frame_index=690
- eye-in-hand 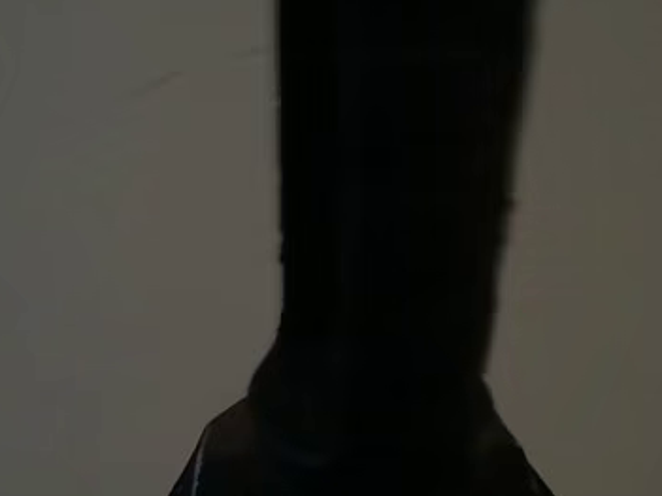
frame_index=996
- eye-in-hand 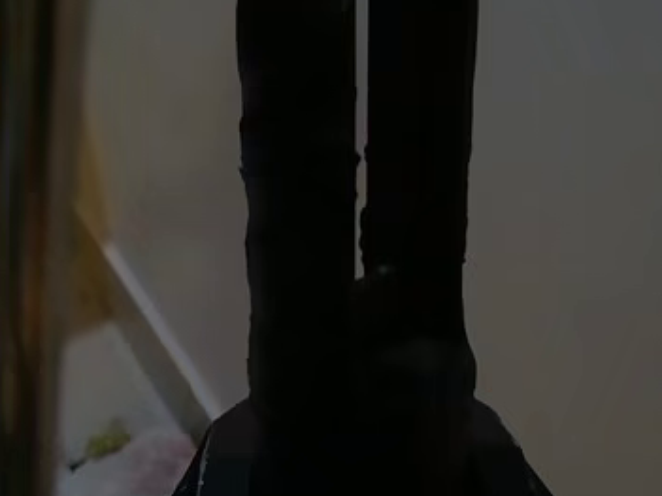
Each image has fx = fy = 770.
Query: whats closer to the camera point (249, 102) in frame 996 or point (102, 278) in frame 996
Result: point (249, 102) in frame 996
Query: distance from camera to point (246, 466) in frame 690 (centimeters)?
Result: 7.6 cm
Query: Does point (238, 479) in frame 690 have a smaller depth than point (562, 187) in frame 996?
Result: yes
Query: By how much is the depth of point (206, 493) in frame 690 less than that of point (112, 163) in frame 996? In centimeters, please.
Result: 78.5 cm
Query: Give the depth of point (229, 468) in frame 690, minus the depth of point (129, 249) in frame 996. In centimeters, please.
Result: -80.0 cm
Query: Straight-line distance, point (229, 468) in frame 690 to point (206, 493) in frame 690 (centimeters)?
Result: 0.3 cm
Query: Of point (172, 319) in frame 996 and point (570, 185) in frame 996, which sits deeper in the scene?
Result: point (172, 319) in frame 996
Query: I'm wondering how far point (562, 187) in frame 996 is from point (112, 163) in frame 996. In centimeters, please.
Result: 60.5 cm
